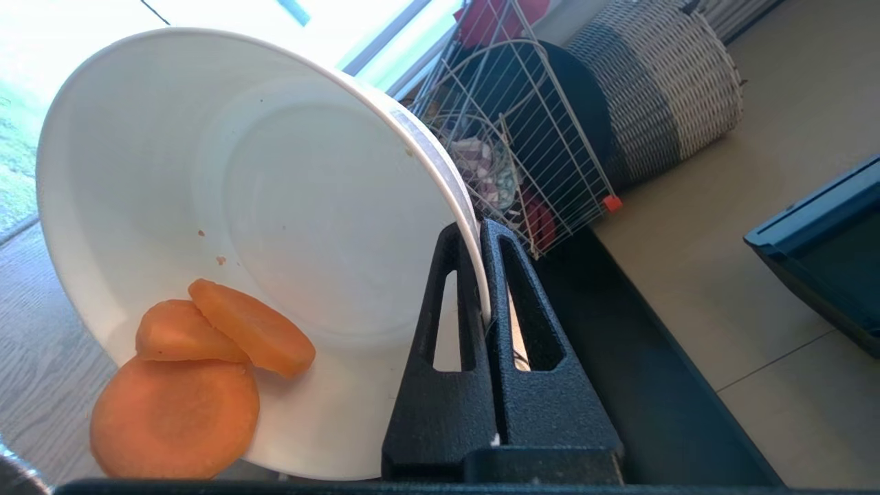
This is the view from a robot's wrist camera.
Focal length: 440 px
<question>Edge to edge, how wide is the carrot slice at pixel (279,348) in centimetres?</question>
<answer>1.9 cm</answer>
<question>What length does the carrot slice at pixel (279,348) have in centimetres?</question>
<answer>4.9 cm</answer>
<question>What's the distance from my viewpoint to the plain round white bowl at pixel (239,172) in centimetres?</question>
<answer>16.0 cm</answer>
